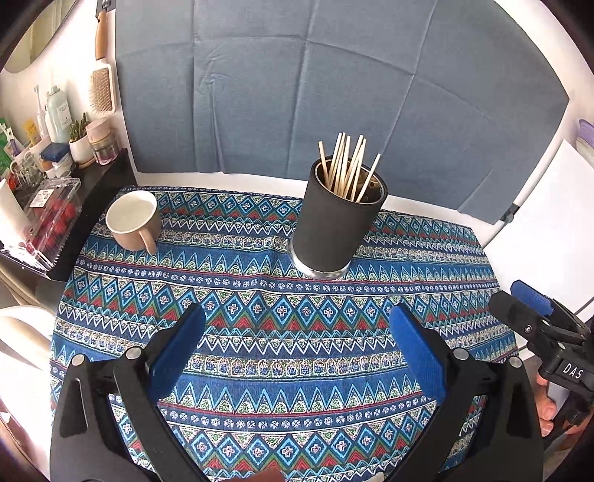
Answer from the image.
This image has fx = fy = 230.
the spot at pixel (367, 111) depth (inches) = 14.8
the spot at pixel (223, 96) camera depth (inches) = 13.6
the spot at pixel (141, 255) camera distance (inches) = 12.8
